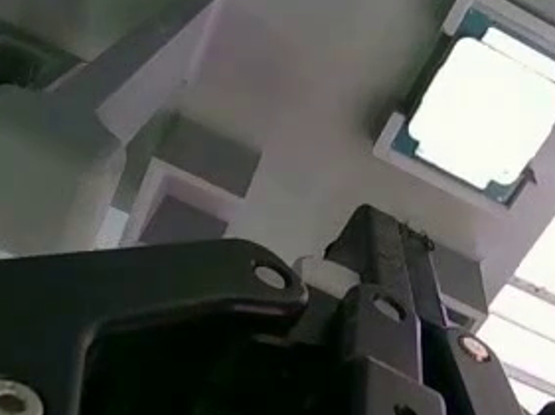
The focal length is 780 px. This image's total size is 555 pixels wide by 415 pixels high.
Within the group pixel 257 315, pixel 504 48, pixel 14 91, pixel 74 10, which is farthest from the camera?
pixel 74 10

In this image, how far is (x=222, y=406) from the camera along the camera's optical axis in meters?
0.111

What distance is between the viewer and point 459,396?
109 millimetres

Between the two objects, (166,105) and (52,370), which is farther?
(166,105)

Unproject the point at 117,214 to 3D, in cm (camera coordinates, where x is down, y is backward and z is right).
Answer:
(0.3, -31.9, -6.3)

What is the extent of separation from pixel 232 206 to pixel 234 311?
157 mm

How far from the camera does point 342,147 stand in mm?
289

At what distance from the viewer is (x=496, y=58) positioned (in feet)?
0.835

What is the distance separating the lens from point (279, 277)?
11.7 cm

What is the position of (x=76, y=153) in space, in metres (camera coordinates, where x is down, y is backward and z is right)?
(-0.010, -0.152, -0.038)

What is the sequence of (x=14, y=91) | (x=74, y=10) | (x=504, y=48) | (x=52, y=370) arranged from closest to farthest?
(x=52, y=370) → (x=14, y=91) → (x=504, y=48) → (x=74, y=10)

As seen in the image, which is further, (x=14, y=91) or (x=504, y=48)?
(x=504, y=48)

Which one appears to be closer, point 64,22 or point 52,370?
point 52,370

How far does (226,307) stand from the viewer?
0.105 m

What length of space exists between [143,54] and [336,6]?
9.0cm

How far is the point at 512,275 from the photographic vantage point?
0.308 metres

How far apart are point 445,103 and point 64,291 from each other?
0.195 m

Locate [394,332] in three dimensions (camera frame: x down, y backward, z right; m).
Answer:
(0.019, -0.117, 0.018)

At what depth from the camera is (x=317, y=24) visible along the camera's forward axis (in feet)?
0.895

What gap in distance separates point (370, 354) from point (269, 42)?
188mm

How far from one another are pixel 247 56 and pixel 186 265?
0.184 metres

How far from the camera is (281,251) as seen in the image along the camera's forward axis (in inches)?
12.27

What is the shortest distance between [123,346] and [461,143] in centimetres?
19.7
